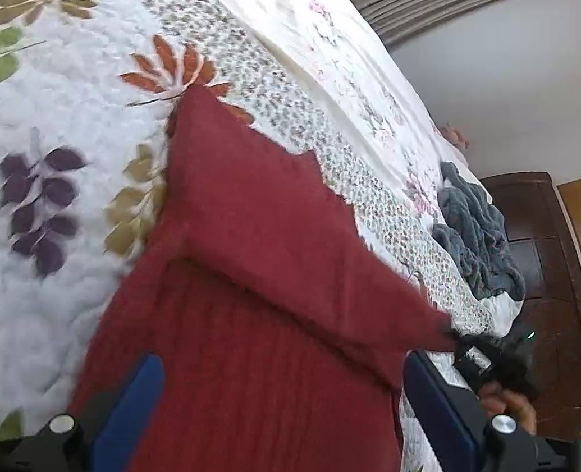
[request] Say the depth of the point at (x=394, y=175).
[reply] Around 31.5 in.
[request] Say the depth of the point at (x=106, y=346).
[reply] Around 6.8 in.
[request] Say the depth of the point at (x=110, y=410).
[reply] Around 3.0 in.
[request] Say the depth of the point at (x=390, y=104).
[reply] Around 39.1 in.
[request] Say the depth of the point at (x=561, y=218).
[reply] Around 56.0 in.
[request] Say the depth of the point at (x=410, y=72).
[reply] Around 68.7 in.
